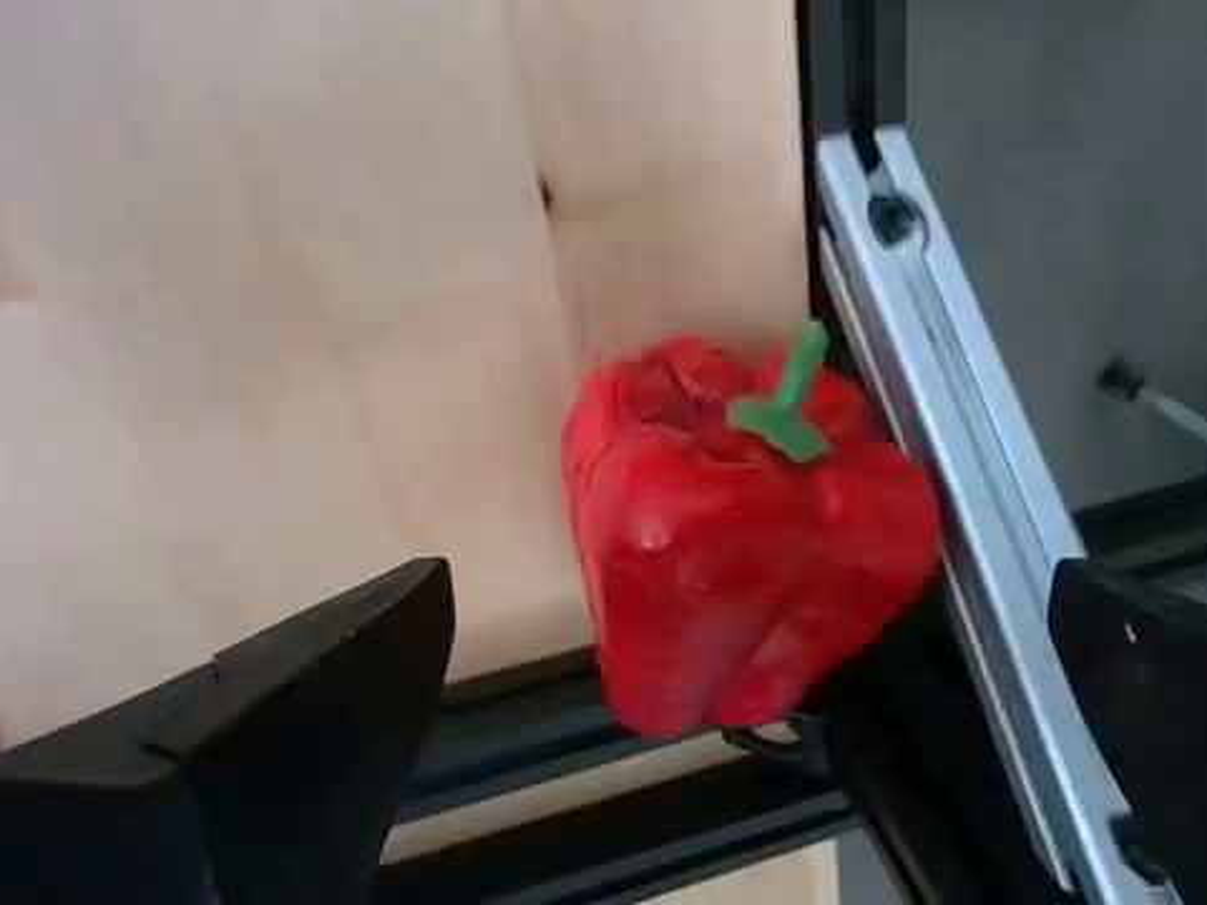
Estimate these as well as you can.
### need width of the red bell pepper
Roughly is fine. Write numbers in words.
Seven centimetres

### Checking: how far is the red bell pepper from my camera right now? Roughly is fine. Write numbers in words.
Fourteen centimetres

